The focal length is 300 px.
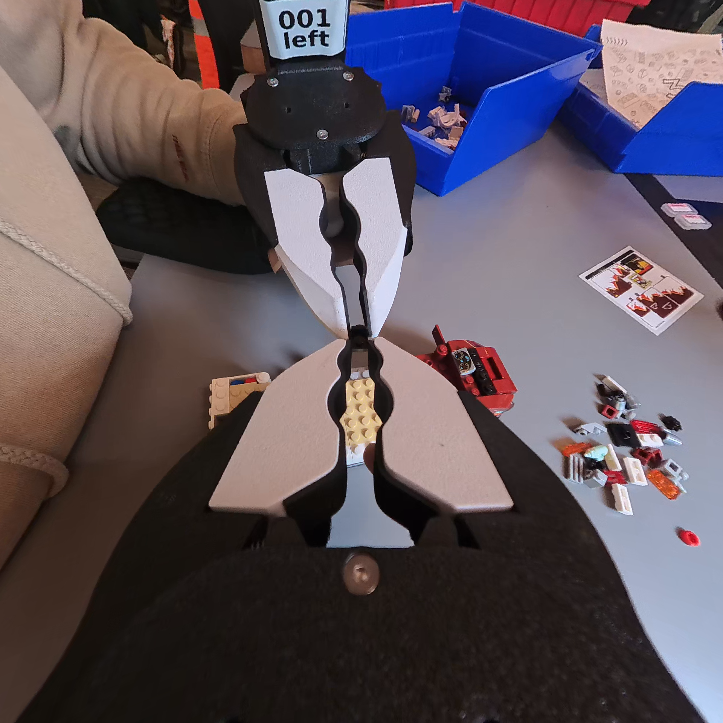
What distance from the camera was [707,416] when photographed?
227 mm

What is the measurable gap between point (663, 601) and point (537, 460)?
182 mm

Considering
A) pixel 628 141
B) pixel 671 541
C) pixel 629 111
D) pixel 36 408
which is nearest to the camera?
pixel 36 408

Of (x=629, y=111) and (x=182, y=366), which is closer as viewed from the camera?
(x=182, y=366)

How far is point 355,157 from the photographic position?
15.8 centimetres

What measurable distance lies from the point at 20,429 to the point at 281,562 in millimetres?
172

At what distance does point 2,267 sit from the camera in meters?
0.135

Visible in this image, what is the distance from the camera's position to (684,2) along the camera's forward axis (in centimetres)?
198.8

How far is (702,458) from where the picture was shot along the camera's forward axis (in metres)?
0.209

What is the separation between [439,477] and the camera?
6.9 cm

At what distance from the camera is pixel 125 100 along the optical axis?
242 millimetres

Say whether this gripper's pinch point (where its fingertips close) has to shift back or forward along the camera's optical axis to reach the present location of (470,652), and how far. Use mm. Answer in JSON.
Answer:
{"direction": "back", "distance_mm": 103}

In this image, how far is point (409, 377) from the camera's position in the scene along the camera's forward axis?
10.2 centimetres

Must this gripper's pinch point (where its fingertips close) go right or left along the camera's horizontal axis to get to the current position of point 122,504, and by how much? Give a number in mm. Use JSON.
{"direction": "left", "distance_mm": 128}

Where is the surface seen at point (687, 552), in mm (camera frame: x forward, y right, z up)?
(176, 189, -111)

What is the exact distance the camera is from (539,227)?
336mm

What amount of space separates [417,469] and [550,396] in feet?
0.647

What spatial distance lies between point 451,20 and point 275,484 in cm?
65.1

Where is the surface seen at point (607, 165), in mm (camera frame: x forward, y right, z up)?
(425, 345, 275)

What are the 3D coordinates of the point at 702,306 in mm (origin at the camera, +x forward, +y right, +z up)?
(292, 329, 53)

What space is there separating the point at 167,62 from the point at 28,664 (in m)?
3.371

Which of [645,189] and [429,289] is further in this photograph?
[645,189]

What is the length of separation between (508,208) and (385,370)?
34.5 cm

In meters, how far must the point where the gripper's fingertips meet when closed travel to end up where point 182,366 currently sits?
0.139

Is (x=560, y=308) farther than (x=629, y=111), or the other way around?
(x=629, y=111)

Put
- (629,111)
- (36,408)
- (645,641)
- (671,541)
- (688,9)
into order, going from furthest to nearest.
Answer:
(688,9), (629,111), (671,541), (36,408), (645,641)

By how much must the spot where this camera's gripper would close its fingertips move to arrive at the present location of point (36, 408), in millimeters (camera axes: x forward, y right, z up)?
(5, -159, -31)
